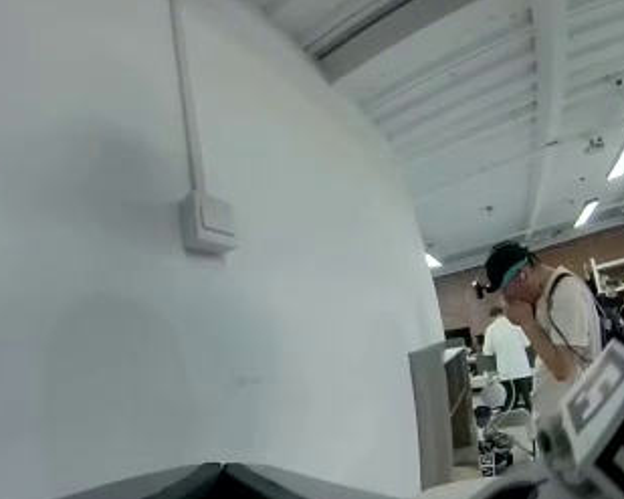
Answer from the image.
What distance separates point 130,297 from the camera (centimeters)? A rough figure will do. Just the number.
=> 34
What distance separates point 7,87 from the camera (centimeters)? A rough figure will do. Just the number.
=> 27
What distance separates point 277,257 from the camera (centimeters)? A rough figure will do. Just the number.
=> 65
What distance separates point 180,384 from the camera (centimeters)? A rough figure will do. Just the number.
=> 35
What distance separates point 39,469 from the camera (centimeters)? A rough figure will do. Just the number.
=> 17
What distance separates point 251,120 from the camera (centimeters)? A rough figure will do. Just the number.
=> 77
